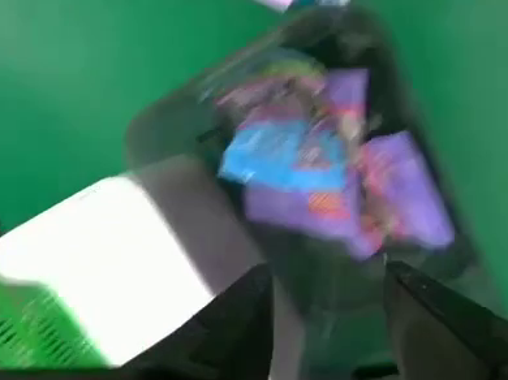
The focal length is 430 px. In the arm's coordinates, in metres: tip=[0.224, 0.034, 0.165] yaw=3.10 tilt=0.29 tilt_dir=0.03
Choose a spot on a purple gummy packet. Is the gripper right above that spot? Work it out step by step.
Purple gummy packet: pixel (396, 173)
Going straight down, the gripper lands at: (378, 161)
Gap right in the picture ≈ 0.010 m
Gap up in the picture ≈ -0.006 m
Picture right, in the arm's axes = (cos(yaw), sin(yaw)) = (cos(3.10), sin(3.10)) = (-0.999, 0.042)
Picture up, in the arm's axes = (-sin(yaw), cos(yaw)) = (-0.042, -0.999)
Move = gap right × picture right + gap up × picture up = 0.010 × (-0.999, 0.042) + (-0.006) × (-0.042, -0.999) = (-0.010, 0.006) m
Goal = tip + move = (0.224, 0.034) + (-0.010, 0.006) = (0.214, 0.040) m
Distance to move = √((-0.010)² + 0.006²) = 0.012 m
Lined up (within 0.02 m)? 0.012 < 0.02, so yes
